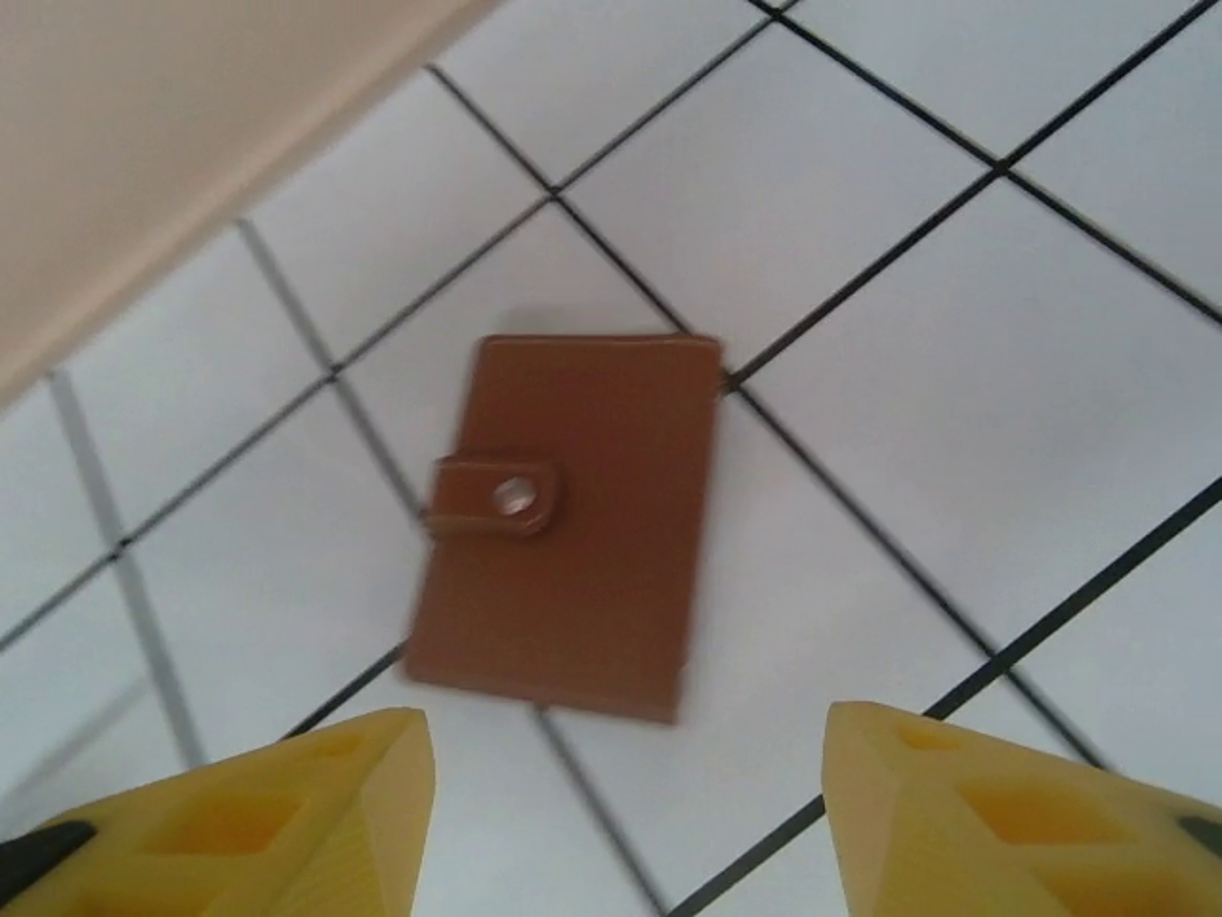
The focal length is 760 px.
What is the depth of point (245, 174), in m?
0.313
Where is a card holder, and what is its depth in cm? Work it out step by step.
Pixel: (566, 526)
Endpoints: (536, 706), (592, 334)
Apparent span = √((592 - 536)² + (706 - 334)²) = 376 px
Real span ≈ 10.4 cm
Distance = focal length · real span / apparent span = 760 · 10.4 / 376 = 21.0 cm
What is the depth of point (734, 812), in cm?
18.3
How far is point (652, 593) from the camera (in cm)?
19.2
